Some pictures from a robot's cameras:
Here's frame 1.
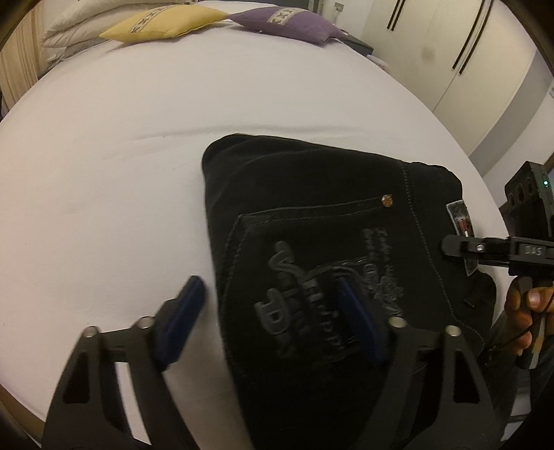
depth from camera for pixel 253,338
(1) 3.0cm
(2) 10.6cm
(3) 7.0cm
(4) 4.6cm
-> (2)
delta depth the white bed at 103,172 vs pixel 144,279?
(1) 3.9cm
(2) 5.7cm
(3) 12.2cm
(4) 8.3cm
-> (1)
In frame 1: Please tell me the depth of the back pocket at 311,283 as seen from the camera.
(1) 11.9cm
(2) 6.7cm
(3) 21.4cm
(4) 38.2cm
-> (1)
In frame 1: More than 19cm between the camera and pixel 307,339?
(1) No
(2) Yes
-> (1)
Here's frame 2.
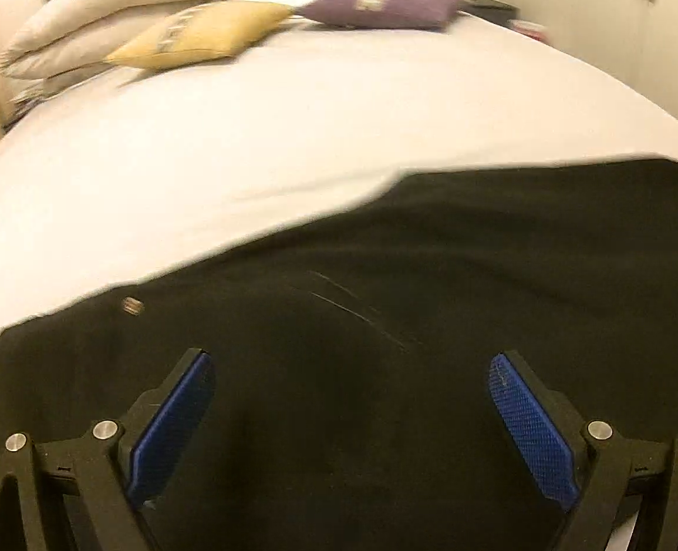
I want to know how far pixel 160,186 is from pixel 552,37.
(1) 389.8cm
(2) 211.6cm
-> (2)
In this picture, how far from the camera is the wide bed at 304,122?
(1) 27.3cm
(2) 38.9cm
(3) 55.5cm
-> (2)
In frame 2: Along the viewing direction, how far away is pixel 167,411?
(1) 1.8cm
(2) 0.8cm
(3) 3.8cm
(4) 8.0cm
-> (4)
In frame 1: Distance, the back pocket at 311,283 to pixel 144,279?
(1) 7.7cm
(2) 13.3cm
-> (2)
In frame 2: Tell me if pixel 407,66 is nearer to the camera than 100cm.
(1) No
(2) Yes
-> (2)
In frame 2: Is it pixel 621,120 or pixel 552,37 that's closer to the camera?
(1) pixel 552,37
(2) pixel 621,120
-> (2)
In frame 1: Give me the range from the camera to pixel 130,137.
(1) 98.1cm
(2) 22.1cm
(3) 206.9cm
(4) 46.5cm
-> (2)
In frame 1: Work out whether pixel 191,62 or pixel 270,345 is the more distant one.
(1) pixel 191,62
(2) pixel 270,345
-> (1)
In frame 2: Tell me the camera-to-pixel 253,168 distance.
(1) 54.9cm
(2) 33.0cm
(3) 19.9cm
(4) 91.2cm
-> (2)
